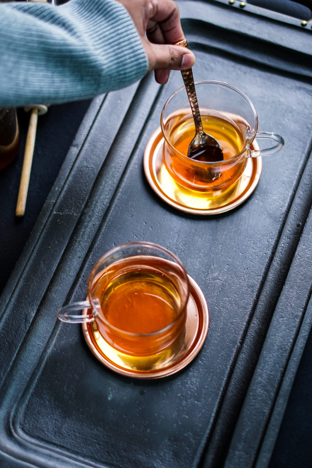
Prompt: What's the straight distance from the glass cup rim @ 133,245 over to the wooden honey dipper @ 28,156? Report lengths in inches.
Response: Around 8 in.

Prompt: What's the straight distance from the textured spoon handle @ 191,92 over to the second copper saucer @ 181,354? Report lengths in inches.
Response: Around 9 in.

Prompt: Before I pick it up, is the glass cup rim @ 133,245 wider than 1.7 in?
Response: Yep

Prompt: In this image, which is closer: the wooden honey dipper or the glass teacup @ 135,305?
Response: The glass teacup.

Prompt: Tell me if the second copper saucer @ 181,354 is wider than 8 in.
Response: Nope

